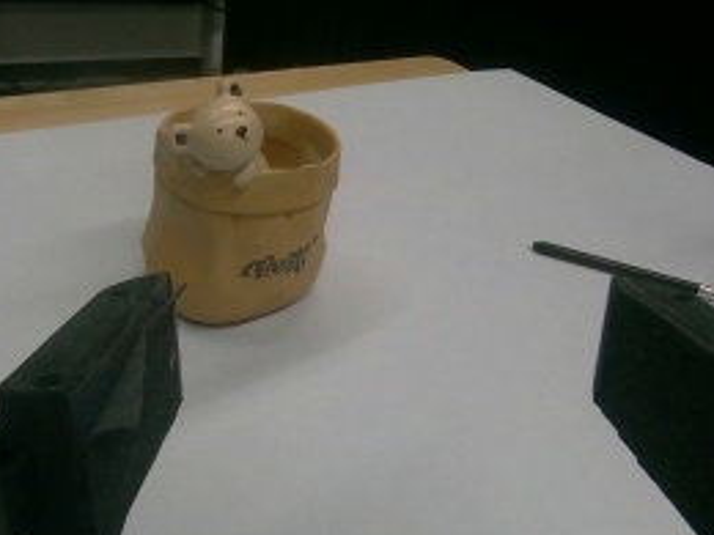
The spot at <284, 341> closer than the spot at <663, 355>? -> No.
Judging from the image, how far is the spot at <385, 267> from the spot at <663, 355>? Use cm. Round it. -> 25 cm.
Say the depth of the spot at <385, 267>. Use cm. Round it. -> 33 cm.
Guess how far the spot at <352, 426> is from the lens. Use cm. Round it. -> 24 cm.
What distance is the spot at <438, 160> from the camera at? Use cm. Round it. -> 46 cm.
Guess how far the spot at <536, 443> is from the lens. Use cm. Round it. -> 25 cm.
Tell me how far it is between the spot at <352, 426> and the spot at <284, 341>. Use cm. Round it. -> 5 cm.
